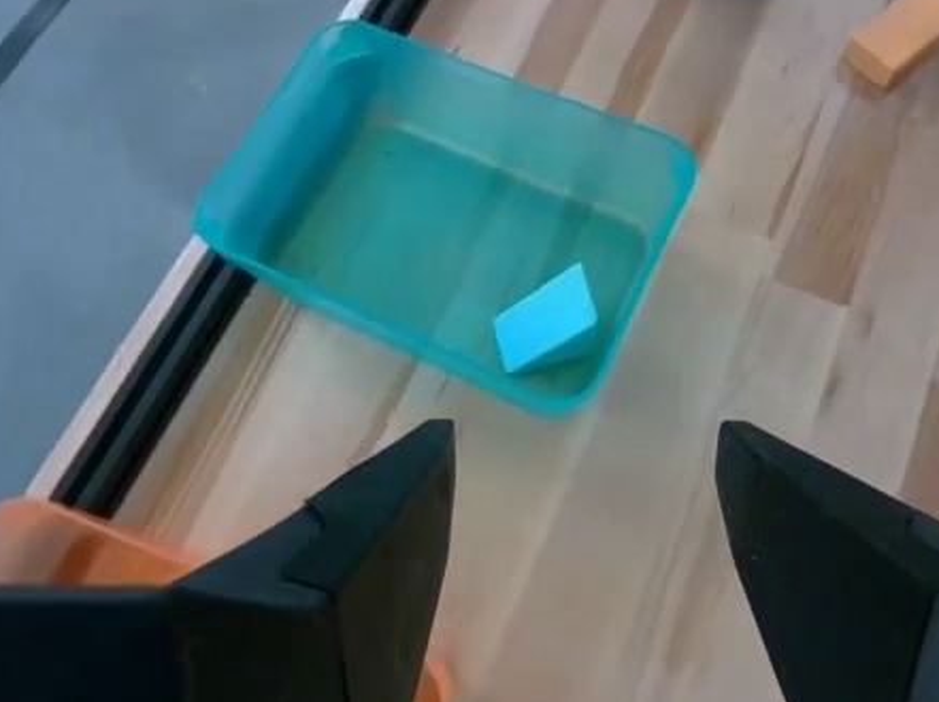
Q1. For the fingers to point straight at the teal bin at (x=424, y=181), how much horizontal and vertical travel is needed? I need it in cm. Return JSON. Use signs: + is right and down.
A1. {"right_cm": -6.8, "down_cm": -0.8}

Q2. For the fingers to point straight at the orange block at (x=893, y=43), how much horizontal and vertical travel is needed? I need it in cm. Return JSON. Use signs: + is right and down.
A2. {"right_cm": 17.7, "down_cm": -7.7}

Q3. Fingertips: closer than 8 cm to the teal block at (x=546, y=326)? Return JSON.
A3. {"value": false}

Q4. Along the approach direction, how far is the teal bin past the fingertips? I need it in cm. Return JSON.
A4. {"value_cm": 26.6}

